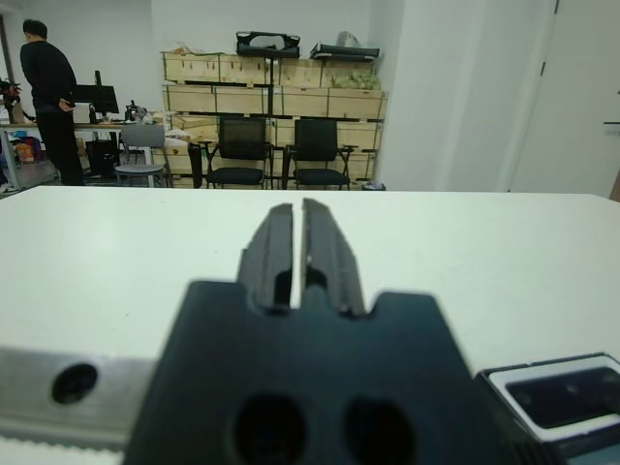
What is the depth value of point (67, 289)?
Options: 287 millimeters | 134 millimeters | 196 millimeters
287 millimeters
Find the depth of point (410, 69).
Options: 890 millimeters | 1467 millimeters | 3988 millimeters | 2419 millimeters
2419 millimeters
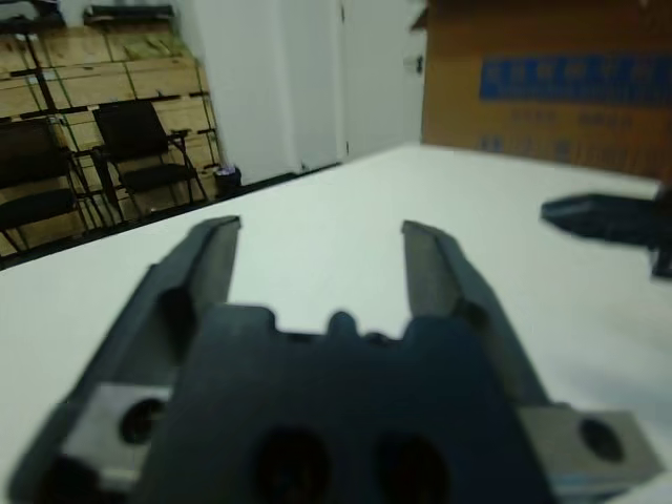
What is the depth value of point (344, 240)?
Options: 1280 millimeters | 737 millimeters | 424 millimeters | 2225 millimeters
424 millimeters
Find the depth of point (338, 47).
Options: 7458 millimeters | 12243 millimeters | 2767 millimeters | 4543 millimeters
2767 millimeters
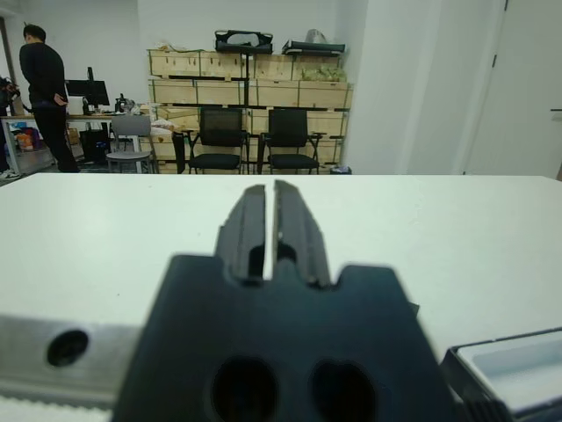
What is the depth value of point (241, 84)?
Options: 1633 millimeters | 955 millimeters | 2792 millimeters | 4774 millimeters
2792 millimeters
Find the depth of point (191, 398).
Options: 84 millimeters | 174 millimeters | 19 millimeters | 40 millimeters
40 millimeters
